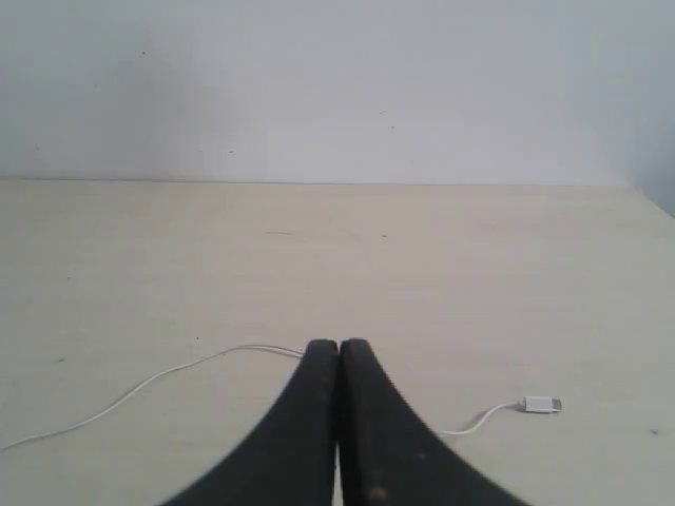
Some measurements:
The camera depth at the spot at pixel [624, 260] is 0.541 metres.
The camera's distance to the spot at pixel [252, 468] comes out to 0.068 metres.
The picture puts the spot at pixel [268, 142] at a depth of 0.668 metres.
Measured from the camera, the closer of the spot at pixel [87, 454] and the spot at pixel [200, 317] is the spot at pixel [87, 454].
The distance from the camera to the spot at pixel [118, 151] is 0.676 metres.
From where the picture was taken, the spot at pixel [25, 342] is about 0.410 metres away.
